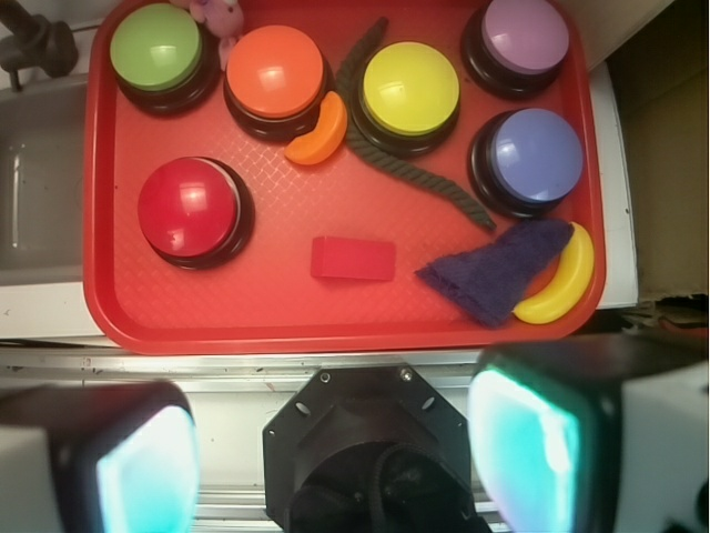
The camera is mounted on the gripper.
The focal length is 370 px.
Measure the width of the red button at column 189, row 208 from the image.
7.3cm
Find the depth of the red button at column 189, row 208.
25.4cm
